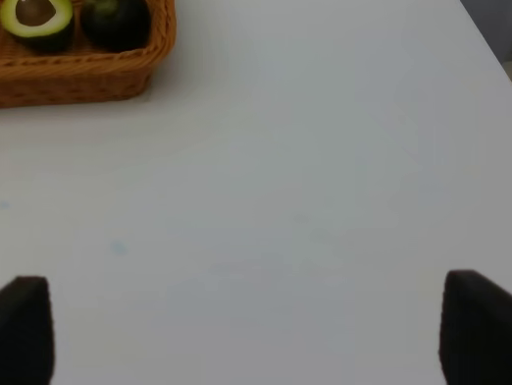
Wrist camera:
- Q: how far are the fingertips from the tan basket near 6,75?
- 16.2 in
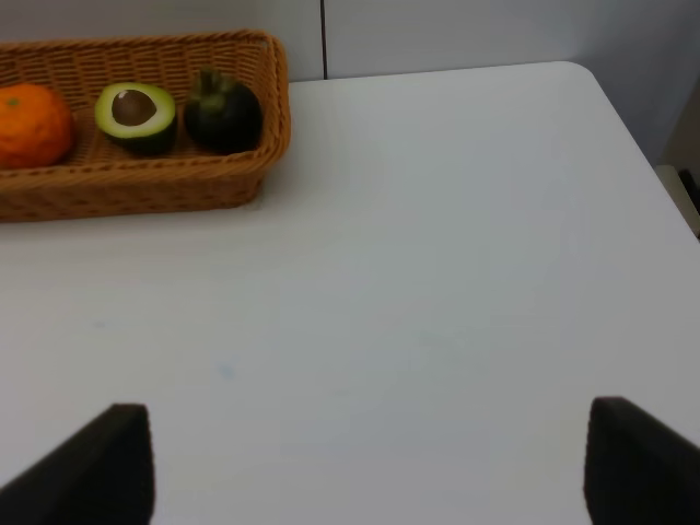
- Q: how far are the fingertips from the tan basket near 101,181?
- 16.2 in
